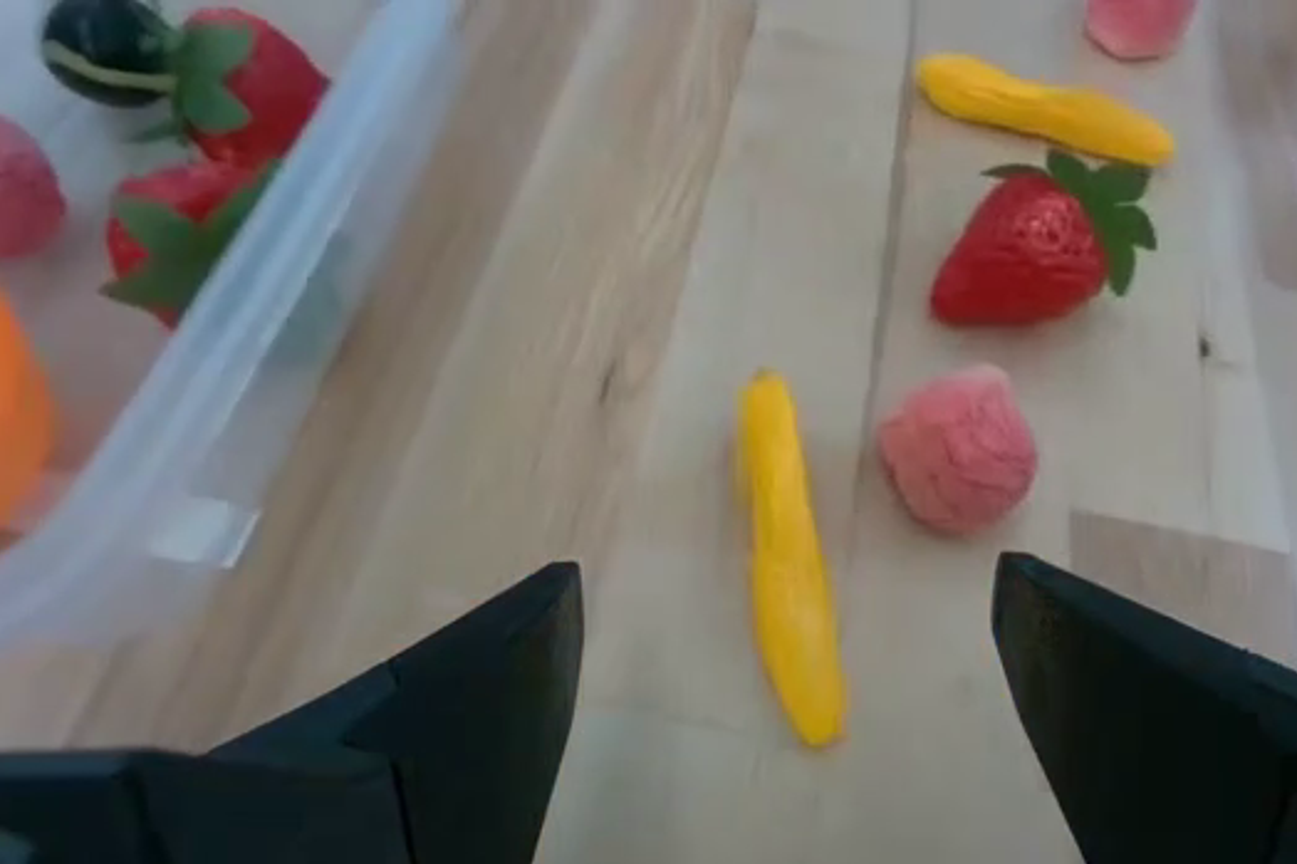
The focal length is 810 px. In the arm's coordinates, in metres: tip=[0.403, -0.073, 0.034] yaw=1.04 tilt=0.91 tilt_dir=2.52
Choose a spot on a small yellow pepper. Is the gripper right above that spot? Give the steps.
Small yellow pepper: pixel (788, 558)
Spot straight below the gripper: (744, 674)
Error right in the image: about 0.007 m
Error up in the image: about 0.018 m
Image right, in the arm's axes = (cos(yaw), sin(yaw)) = (cos(1.04), sin(1.04)) = (0.506, 0.862)
Image up, in the arm's axes = (-sin(yaw), cos(yaw)) = (-0.862, 0.506)
Move = error right * image right + error up * image up = 0.007 * (0.506, 0.862) + 0.018 * (-0.862, 0.506) = (-0.012, 0.015) m
New position = tip + move = (0.403, -0.073) + (-0.012, 0.015) = (0.391, -0.058) m
Distance to move = sqrt((-0.012)^2 + 0.015^2) = 0.019 m
Lined up (within 0.02 m)? 0.019 < 0.02, so yes
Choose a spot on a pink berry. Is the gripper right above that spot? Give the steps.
Pink berry: pixel (956, 446)
Spot straight below the gripper: (744, 674)
Error right in the image: about 0.035 m
Error up in the image: about 0.035 m
Image right, in the arm's axes = (cos(yaw), sin(yaw)) = (cos(1.04), sin(1.04)) = (0.506, 0.862)
Image up, in the arm's axes = (-sin(yaw), cos(yaw)) = (-0.862, 0.506)
Move = error right * image right + error up * image up = 0.035 * (0.506, 0.862) + 0.035 * (-0.862, 0.506) = (-0.012, 0.048) m
New position = tip + move = (0.403, -0.073) + (-0.012, 0.048) = (0.391, -0.025) m
Distance to move = sqrt((-0.012)^2 + 0.048^2) = 0.049 m
Lined up (within 0.02 m)? 0.049 >= 0.02, so no
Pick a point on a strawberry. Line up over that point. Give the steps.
Strawberry: pixel (1038, 241)
Spot straight below the gripper: (744, 674)
Error right in the image: about 0.057 m
Error up in the image: about 0.080 m
Image right, in the arm's axes = (cos(yaw), sin(yaw)) = (cos(1.04), sin(1.04)) = (0.506, 0.862)
Image up, in the arm's axes = (-sin(yaw), cos(yaw)) = (-0.862, 0.506)
Move = error right * image right + error up * image up = 0.057 * (0.506, 0.862) + 0.080 * (-0.862, 0.506) = (-0.040, 0.090) m
New position = tip + move = (0.403, -0.073) + (-0.040, 0.090) = (0.363, 0.017) m
Distance to move = sqrt((-0.040)^2 + 0.090^2) = 0.098 m
Lined up already (within 0.02 m)? 0.098 >= 0.02, so no
